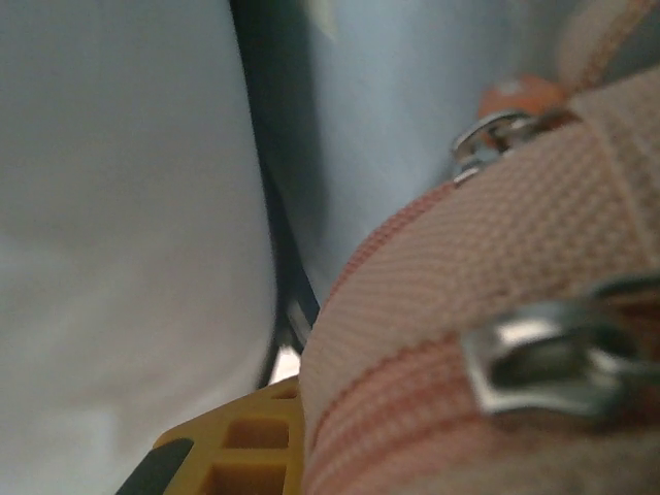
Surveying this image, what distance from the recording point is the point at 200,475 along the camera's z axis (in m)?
0.056

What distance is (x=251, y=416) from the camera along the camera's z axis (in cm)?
7.2

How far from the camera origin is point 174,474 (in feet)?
0.182

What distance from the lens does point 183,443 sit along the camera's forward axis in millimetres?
62

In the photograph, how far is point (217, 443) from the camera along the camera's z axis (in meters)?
0.063

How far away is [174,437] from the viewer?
0.064 m

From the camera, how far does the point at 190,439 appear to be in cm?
6.4

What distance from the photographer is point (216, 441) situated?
0.063 meters
